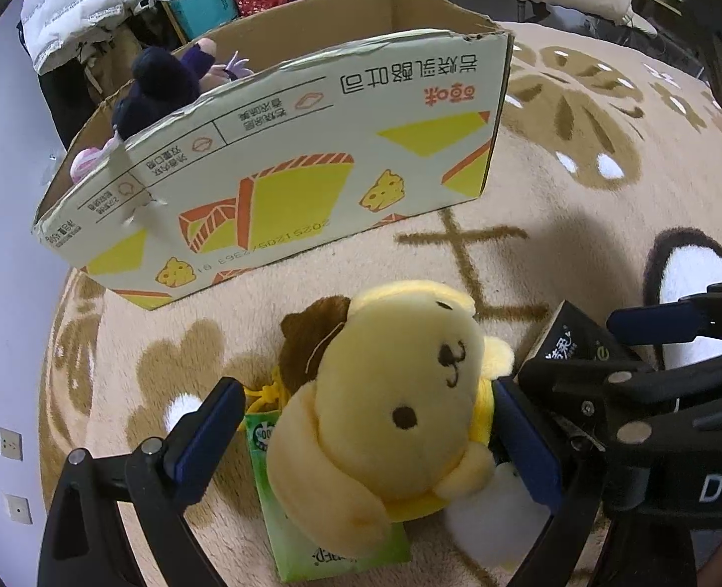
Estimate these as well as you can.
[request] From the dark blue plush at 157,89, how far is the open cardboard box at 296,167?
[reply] approx. 7.0 centimeters
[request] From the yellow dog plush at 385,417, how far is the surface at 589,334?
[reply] approx. 9.9 centimeters
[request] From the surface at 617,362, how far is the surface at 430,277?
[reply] approx. 10.7 centimeters
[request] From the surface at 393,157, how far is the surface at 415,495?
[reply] approx. 13.2 centimeters
